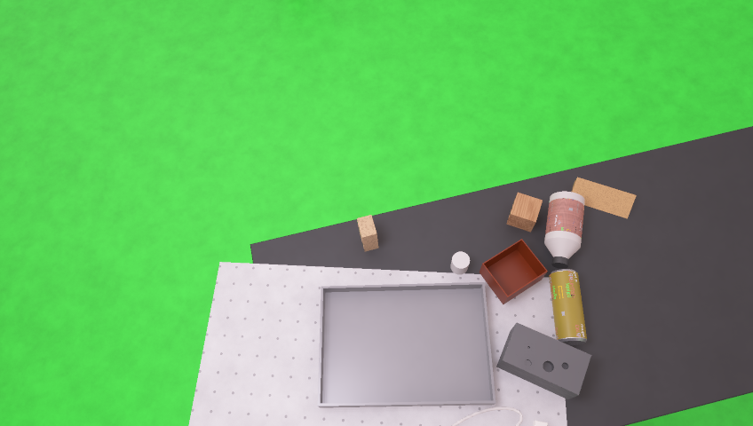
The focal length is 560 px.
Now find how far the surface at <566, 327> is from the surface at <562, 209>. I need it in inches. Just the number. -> 9
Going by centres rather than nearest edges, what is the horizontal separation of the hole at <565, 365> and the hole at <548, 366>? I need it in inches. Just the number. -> 1
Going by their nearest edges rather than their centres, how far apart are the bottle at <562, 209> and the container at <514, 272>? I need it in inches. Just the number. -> 1
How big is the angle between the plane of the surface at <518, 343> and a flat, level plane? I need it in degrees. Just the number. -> 0
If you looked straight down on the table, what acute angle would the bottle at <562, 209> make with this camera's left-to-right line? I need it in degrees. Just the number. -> 77
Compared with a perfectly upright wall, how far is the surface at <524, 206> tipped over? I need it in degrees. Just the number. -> 90
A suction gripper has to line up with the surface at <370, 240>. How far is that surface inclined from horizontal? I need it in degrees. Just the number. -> 89
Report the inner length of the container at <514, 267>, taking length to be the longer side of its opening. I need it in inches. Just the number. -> 4
